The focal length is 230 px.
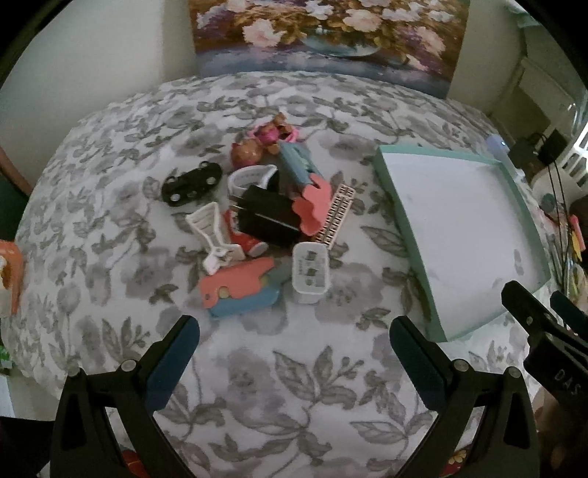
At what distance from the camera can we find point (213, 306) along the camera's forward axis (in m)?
0.180

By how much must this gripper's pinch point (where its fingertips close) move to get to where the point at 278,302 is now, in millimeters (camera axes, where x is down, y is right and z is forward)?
(10, -13, 72)

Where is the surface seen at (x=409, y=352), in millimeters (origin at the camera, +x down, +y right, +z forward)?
(45, 53, 86)

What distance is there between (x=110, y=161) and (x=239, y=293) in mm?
353

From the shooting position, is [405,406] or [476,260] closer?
[405,406]

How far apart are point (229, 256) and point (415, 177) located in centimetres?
25.1

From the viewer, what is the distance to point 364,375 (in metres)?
0.177

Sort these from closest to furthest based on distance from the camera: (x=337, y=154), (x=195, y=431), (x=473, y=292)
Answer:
(x=195, y=431) < (x=473, y=292) < (x=337, y=154)

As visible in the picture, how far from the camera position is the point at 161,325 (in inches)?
7.45

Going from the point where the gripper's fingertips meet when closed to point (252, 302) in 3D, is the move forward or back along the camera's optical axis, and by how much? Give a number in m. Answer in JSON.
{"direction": "forward", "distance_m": 0.055}

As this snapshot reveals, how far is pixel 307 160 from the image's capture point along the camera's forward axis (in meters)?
0.247

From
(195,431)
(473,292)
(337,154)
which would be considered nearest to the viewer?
(195,431)

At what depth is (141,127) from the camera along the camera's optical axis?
1.011 ft

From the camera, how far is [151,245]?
221 millimetres

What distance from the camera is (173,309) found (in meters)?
0.196

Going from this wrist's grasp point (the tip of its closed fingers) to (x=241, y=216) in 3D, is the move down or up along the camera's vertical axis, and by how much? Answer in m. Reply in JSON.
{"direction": "up", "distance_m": 0.065}

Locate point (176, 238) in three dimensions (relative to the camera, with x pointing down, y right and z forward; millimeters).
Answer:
(-16, -128, 225)

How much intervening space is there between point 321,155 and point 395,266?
0.163 meters

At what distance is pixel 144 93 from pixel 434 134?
66.8 centimetres

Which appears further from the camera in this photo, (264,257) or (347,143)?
(347,143)

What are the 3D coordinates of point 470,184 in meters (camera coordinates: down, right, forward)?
(-0.106, 0.277, 0.261)

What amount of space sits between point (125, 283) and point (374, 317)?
26.9 centimetres

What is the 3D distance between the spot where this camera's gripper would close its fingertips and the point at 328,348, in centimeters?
8.2

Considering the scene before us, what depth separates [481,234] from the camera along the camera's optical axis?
0.754ft

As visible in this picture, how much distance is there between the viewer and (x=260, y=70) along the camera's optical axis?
0.371 meters

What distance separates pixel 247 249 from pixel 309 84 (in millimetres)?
356

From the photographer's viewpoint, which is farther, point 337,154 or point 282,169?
point 337,154
